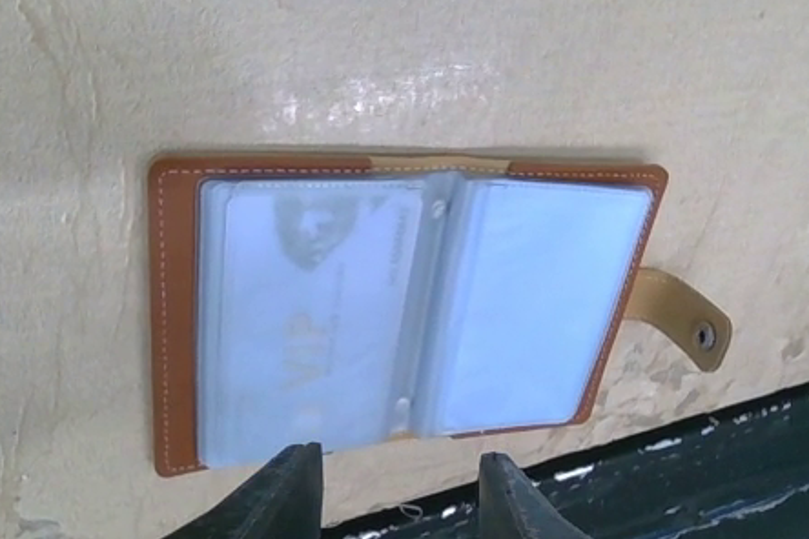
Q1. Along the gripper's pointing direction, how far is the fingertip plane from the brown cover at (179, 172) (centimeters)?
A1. ~7.7 centimeters

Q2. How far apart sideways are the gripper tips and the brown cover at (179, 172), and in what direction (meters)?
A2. Left 0.056 meters

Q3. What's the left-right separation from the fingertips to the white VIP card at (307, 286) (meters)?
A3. Left 0.029 meters

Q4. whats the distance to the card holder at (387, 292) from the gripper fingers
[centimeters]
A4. ~9.0 centimeters

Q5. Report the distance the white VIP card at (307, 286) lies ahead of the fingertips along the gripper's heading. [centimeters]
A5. ~7.5 centimeters

